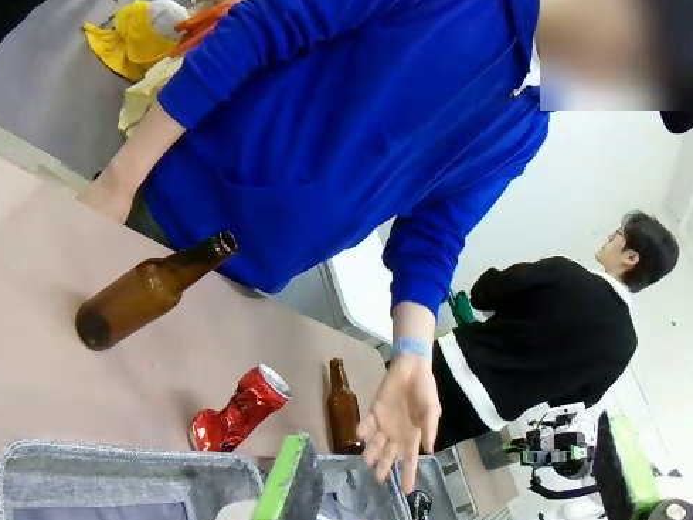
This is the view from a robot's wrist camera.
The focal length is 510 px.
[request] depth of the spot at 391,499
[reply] approx. 0.73 m
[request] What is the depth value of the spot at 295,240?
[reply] approx. 0.76 m
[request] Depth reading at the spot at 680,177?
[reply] approx. 3.03 m
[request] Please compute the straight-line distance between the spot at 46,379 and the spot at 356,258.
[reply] approx. 1.19 m
